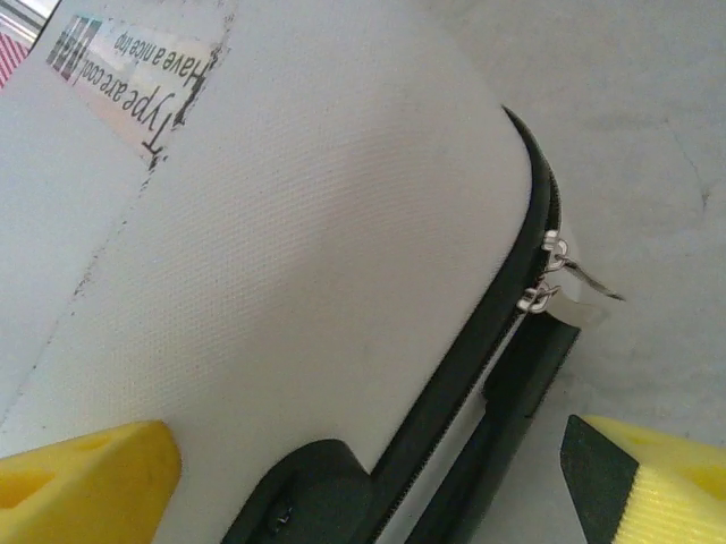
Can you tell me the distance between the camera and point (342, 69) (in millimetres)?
95

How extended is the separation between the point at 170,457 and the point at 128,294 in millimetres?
36

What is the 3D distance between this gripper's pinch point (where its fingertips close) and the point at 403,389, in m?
0.027

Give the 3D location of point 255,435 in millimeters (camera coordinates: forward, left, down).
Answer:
(99, 23, 36)

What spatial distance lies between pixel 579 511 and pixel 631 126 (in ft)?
0.772

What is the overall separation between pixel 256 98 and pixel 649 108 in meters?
0.244

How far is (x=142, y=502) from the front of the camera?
0.084 meters

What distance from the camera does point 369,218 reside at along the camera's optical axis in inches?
3.81

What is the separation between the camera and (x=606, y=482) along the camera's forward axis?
0.078m

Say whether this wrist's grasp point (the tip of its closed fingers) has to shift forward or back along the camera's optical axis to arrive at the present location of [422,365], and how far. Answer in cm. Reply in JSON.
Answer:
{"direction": "forward", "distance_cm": 2.6}

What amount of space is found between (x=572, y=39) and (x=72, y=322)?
1.092ft

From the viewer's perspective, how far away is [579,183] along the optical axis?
258mm

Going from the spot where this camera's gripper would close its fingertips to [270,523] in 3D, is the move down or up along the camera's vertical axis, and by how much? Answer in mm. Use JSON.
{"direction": "down", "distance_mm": 23}

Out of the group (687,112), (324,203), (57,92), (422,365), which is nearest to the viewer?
(324,203)

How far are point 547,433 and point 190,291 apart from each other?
199 mm

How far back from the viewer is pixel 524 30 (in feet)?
1.072

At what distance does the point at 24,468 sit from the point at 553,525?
21.6 centimetres

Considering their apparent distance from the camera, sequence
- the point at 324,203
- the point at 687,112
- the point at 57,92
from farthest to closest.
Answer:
1. the point at 687,112
2. the point at 57,92
3. the point at 324,203

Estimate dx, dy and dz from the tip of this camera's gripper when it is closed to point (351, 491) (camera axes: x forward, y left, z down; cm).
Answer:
(1.4, 0.3, 1.7)

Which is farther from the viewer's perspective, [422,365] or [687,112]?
[687,112]

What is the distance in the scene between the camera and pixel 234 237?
9.2 cm

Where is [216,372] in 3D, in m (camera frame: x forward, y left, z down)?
(0.092, 0.029, 0.020)

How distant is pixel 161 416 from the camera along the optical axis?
0.303 feet

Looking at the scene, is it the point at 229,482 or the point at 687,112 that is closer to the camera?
the point at 229,482

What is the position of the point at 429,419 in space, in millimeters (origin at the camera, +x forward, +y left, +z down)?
(122, -20, 40)

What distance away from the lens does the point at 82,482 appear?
6.8 centimetres

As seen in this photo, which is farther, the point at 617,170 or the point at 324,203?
the point at 617,170
